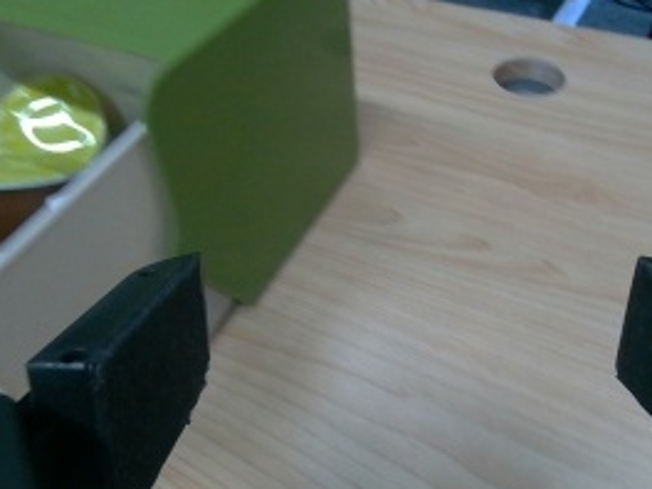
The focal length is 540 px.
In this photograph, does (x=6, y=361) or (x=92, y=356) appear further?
(x=6, y=361)

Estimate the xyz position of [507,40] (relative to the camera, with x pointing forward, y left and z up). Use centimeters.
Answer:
(40.7, -14.0, 15.6)

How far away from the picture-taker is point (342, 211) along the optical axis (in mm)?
301

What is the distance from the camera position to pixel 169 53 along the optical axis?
0.172 metres

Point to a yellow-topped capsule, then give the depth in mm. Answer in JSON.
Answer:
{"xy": [48, 119], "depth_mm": 259}

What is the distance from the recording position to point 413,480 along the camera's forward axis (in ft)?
0.658

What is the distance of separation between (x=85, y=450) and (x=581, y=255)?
0.254 meters

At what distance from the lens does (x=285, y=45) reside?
220 mm

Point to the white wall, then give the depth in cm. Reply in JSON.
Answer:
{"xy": [48, 287], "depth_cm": 15.5}

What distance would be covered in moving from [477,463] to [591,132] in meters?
0.226

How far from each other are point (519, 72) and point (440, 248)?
196 mm

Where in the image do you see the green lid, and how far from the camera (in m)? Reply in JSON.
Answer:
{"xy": [243, 114], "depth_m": 0.209}

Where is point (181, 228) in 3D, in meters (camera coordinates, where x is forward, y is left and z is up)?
(0.195, 0.051, 0.006)

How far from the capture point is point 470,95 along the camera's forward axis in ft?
1.195

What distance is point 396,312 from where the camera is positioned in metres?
0.252

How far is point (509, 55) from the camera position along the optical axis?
15.47 inches

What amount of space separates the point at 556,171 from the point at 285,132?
0.166m

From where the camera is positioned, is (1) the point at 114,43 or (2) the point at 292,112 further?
(2) the point at 292,112

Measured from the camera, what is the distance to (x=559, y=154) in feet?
1.034
